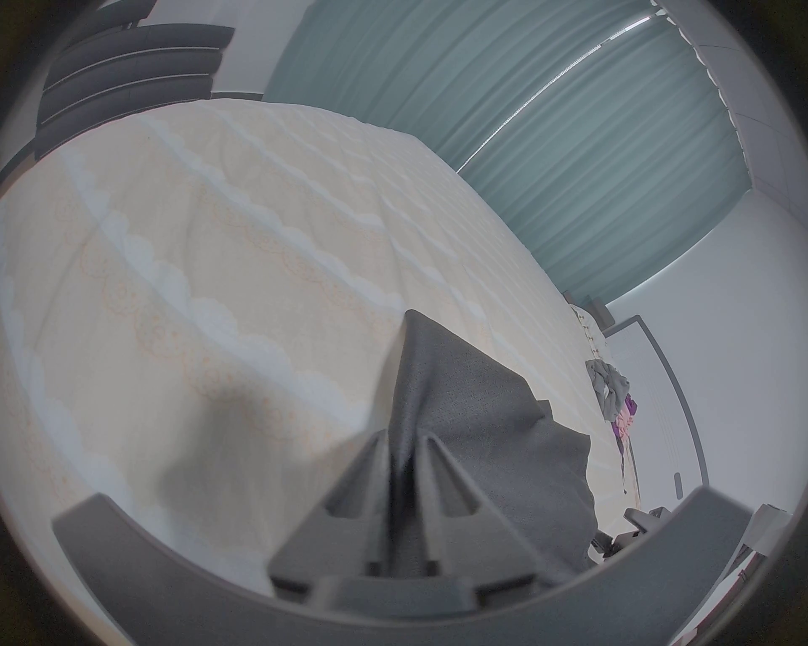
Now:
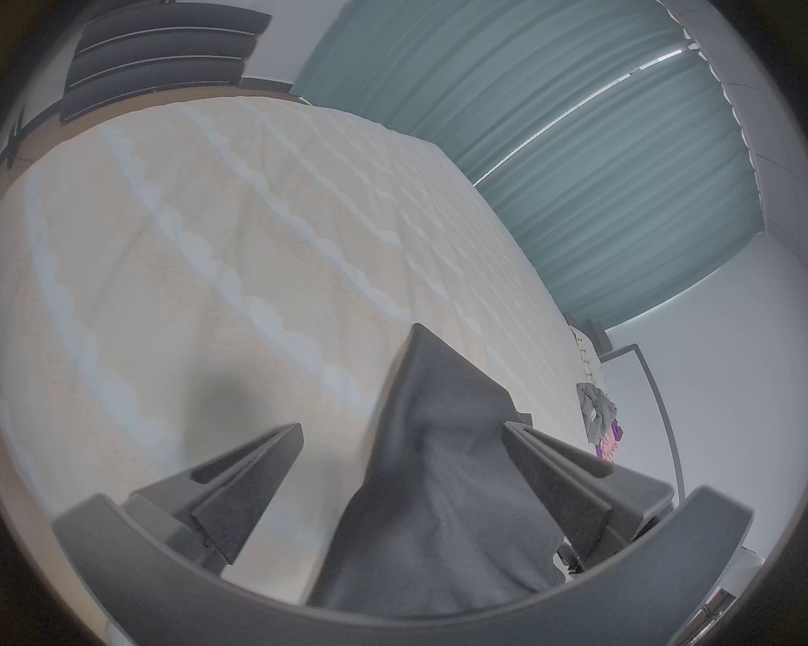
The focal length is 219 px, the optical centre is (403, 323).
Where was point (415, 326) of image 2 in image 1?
[409, 313]
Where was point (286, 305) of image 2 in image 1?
[243, 303]
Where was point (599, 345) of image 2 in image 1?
[601, 320]
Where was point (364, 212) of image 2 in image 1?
[338, 197]
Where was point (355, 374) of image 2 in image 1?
[337, 381]
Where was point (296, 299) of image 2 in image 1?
[255, 295]
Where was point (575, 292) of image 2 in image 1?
[572, 270]
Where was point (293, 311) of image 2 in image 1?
[252, 309]
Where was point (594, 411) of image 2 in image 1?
[606, 388]
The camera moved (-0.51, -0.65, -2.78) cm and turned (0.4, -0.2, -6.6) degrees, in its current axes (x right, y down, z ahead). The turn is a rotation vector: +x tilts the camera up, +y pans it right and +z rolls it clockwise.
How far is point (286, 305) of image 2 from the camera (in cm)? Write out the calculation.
In image 1: (243, 303)
Lens distortion: too large to triangulate
Depth by eye ~ 11.2 cm
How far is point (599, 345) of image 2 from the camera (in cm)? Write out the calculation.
In image 1: (601, 320)
Lens distortion: too large to triangulate
Depth by eye ~ 148.0 cm
